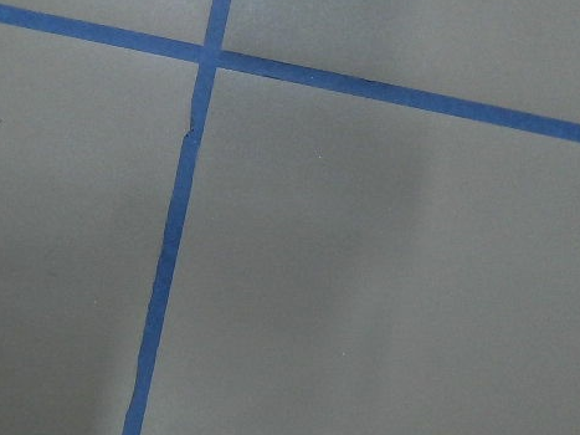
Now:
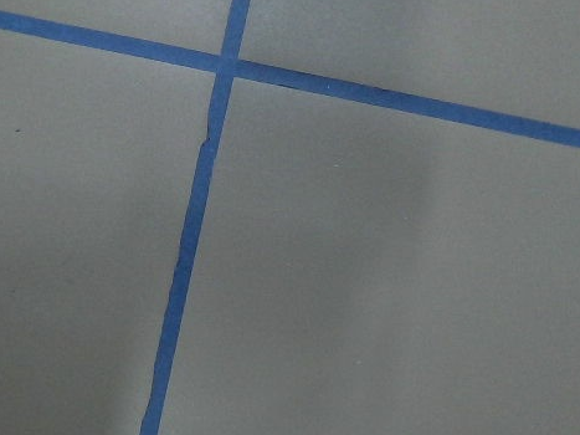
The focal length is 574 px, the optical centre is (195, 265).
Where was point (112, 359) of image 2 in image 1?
[95, 353]
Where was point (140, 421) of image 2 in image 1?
[124, 415]
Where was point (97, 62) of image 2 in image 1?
[78, 52]
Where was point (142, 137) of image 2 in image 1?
[124, 128]
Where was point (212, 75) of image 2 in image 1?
[195, 65]
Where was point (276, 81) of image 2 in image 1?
[259, 71]
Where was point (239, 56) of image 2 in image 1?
[222, 46]
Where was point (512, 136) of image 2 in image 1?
[495, 126]
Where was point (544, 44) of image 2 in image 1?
[527, 34]
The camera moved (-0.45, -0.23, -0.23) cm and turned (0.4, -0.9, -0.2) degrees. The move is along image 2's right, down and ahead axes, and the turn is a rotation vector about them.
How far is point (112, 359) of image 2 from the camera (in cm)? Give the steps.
Same point in image 1: (95, 353)
Lens distortion: small
Without the rotation = (95, 353) rotated by (-0.4, 0.9, 0.2) degrees = (104, 357)
Disparity in x = 104 − 112 = -8 px, too small to triangulate
Depth by eye ≈ 32.8 cm
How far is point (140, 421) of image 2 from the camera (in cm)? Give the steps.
Same point in image 1: (124, 415)
Lens distortion: small
Without the rotation = (124, 415) rotated by (-0.4, 0.9, 0.2) degrees = (132, 419)
Disparity in x = 132 − 140 = -8 px, too small to triangulate
Depth by eye ≈ 32.8 cm
